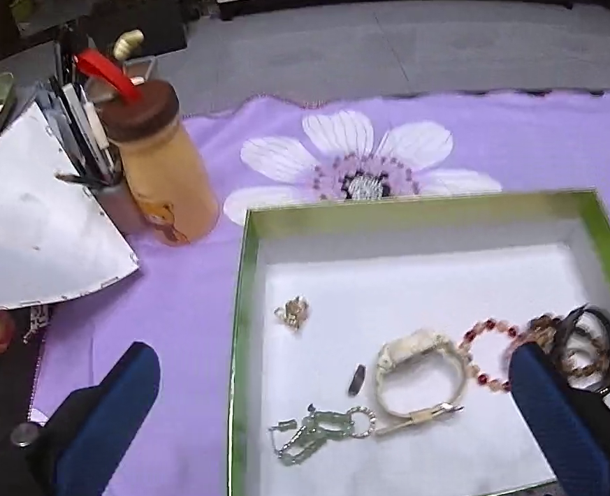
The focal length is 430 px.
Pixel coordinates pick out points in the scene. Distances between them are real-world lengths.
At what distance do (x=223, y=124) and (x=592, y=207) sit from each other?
38.9 cm

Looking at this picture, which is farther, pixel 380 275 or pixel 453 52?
pixel 453 52

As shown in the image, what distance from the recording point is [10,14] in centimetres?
186.1

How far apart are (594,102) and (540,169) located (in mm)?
191

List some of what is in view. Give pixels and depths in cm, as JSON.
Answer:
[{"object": "brown lid", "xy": [142, 114], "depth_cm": 28.5}]

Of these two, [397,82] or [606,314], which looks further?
[397,82]

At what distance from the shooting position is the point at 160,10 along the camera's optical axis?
1.388 meters

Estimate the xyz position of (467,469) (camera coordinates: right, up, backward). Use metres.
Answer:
(0.107, -0.152, -0.248)

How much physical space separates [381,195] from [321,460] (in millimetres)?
244

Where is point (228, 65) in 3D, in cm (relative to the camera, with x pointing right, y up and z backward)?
(-27.9, 64.1, -140.7)

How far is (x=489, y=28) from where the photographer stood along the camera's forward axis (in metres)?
1.454

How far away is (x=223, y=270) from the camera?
1.198 feet

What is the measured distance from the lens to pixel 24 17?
7.114ft

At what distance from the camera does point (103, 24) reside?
1.381 meters

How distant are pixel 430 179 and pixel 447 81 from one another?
1.015 m

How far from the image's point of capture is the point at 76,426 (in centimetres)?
7.4

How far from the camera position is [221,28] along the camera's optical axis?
159.2 centimetres

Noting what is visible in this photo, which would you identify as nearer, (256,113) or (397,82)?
(256,113)
